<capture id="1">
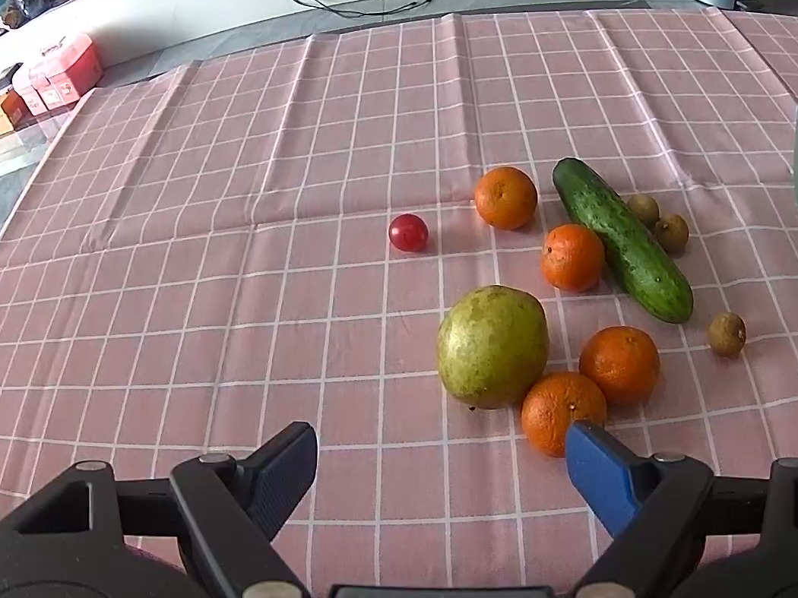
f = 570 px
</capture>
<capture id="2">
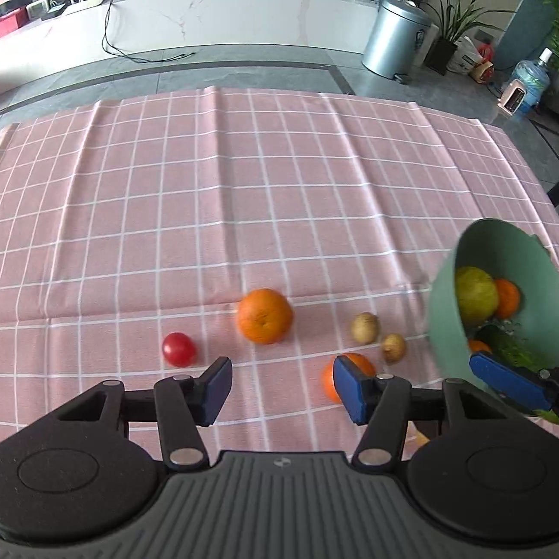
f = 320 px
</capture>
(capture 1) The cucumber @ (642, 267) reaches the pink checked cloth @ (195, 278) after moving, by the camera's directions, 323 mm to the left, 3 mm down and 86 mm forward.
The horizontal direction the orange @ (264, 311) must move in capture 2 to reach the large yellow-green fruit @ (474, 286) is right.
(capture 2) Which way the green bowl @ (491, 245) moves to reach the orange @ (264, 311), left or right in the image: left.
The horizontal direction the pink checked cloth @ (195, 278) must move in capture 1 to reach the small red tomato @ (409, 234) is right.
